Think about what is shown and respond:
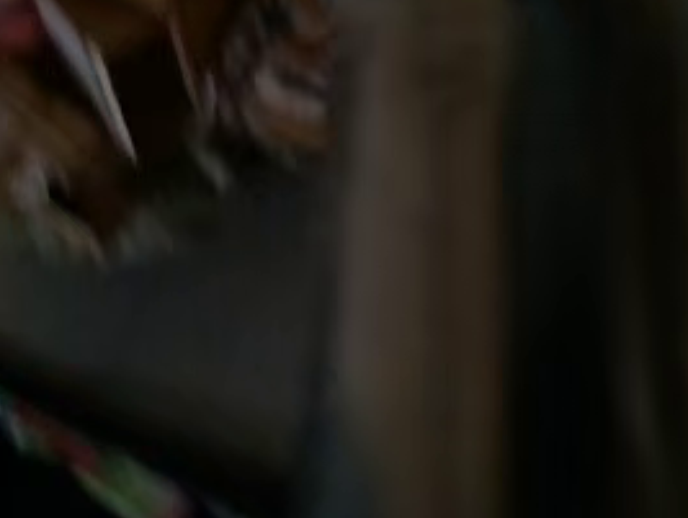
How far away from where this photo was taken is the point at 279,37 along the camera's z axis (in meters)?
1.055

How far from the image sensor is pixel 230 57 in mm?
1127

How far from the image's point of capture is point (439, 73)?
68 millimetres

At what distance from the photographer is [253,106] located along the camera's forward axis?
1.088 meters

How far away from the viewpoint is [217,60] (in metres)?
1.147

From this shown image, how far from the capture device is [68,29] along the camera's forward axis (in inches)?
43.08

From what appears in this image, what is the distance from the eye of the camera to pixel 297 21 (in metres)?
1.041

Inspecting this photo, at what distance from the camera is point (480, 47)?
6.7cm
